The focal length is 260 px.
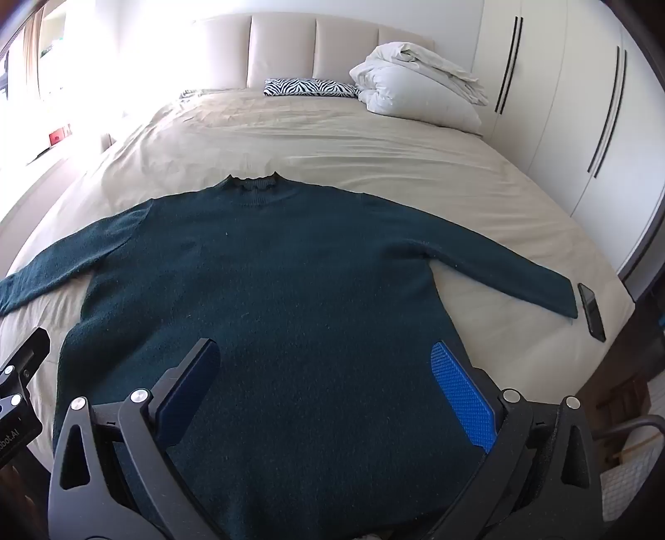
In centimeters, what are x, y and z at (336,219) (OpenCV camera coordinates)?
(1.6, -7.5, 39.9)

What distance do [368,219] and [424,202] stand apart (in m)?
0.158

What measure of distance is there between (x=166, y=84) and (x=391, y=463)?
7.404ft

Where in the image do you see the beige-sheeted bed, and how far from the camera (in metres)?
(333,137), 0.703 metres

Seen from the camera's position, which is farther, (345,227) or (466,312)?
(345,227)

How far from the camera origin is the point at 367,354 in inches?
9.72

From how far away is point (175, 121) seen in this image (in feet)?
2.552

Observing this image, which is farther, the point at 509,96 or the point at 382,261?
the point at 509,96

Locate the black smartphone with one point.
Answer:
(592,312)

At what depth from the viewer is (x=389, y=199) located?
472mm

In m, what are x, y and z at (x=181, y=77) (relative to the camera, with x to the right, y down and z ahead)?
(-1.048, -1.377, 1.266)

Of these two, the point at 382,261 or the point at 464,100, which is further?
the point at 464,100

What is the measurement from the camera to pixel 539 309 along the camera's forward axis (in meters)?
0.314

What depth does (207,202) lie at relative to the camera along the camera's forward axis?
0.401 m

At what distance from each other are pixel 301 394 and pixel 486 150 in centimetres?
123.9

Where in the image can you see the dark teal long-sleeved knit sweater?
[266,270]

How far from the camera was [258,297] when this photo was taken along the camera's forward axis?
284mm

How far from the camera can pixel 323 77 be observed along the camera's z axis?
1385 mm

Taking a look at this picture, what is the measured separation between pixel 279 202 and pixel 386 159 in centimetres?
35.2

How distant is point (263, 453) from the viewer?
0.169 metres
